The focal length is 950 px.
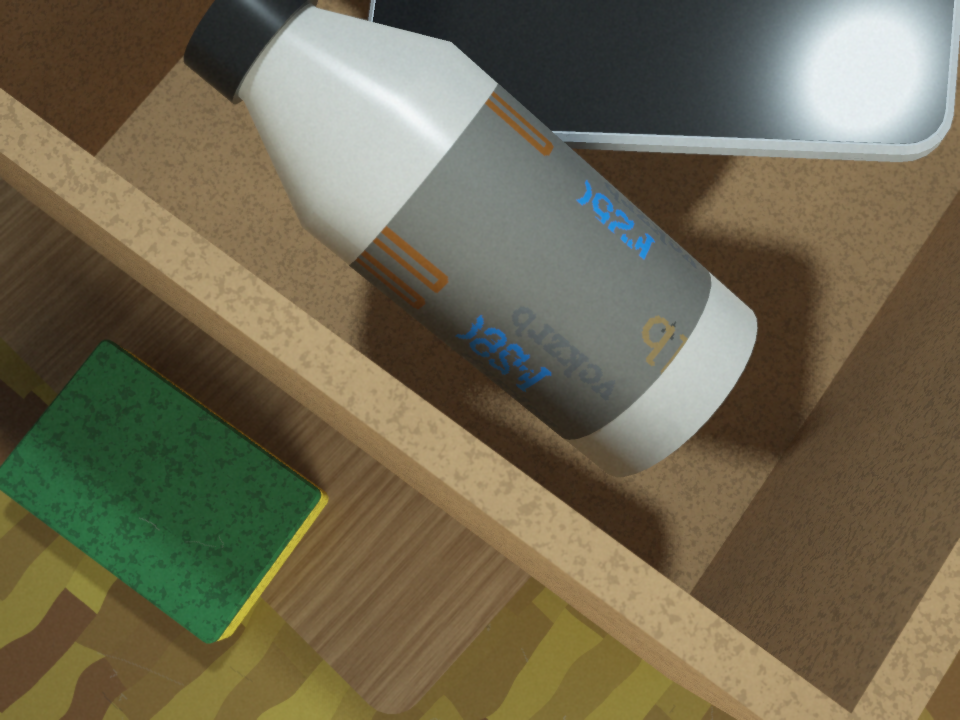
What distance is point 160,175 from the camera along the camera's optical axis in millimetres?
369

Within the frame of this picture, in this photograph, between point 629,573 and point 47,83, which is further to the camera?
point 47,83

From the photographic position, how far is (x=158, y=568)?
31.8cm

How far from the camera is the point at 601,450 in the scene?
221mm

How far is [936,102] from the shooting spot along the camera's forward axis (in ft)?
0.698

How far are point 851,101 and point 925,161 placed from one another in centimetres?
18.6

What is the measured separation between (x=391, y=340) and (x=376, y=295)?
0.73 inches

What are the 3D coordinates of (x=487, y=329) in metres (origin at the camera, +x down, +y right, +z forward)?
(-0.007, 0.002, 0.207)

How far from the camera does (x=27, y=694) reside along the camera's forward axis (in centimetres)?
33.4

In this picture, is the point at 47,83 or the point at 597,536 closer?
the point at 597,536

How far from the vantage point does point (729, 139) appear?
0.731ft

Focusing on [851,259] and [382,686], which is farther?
[851,259]

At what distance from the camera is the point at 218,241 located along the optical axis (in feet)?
1.196

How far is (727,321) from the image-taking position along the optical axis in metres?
0.214

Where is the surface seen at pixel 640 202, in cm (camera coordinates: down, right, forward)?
(-6.1, 6.3, 37.2)

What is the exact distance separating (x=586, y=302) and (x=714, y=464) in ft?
0.562

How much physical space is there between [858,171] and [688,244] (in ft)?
0.247

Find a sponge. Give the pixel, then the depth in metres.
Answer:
[161, 491], 0.323 metres
